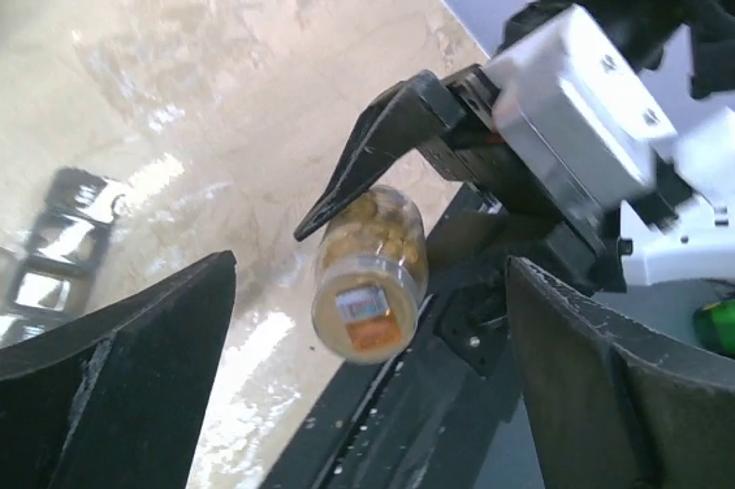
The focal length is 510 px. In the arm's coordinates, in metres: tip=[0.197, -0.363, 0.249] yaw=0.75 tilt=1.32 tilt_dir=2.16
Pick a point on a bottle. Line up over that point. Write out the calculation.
Bottle: pixel (371, 260)
Going straight down, the gripper lands at: (179, 348)
Error right in the image ≈ 0.024 m
Error up in the image ≈ 0.016 m
Image right, in the arm's axes = (cos(yaw), sin(yaw)) = (cos(0.75), sin(0.75)) = (0.732, 0.682)
Image up, in the arm's axes = (-sin(yaw), cos(yaw)) = (-0.682, 0.732)
Move = error right * image right + error up * image up = 0.024 * (0.732, 0.682) + 0.016 * (-0.682, 0.732) = (0.007, 0.028) m
Goal = tip + move = (0.197, -0.363) + (0.007, 0.028) = (0.204, -0.335) m
Length of the move = sqrt(0.007^2 + 0.028^2) = 0.029 m
Already lined up (within 0.02 m)? 0.029 >= 0.02, so no
